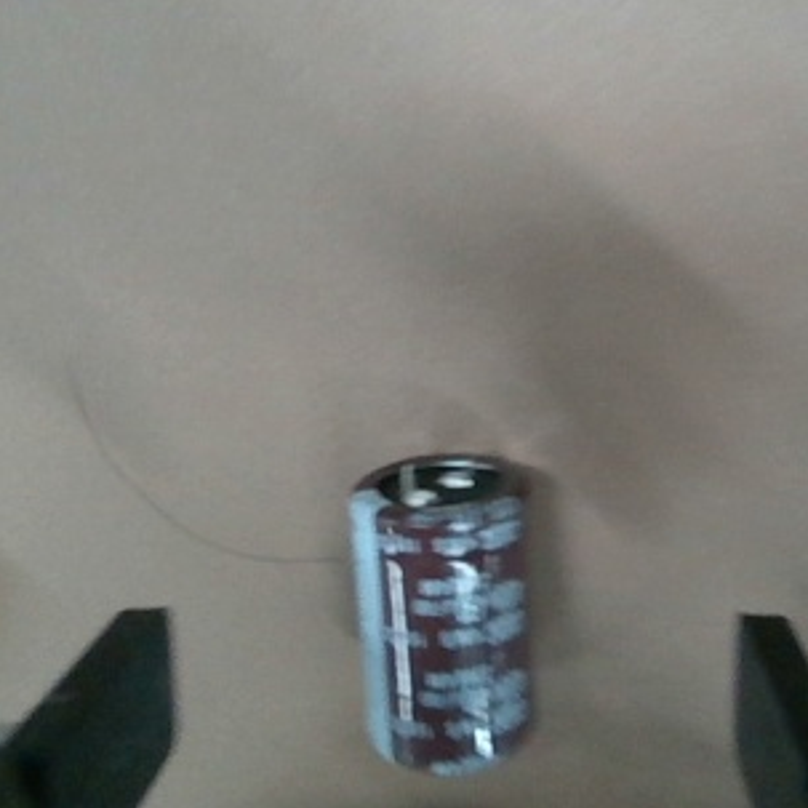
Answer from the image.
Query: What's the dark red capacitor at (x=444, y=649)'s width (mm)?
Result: 28mm.
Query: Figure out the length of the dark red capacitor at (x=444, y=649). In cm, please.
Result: 5.2cm.
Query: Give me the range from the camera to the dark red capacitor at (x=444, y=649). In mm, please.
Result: 169mm.
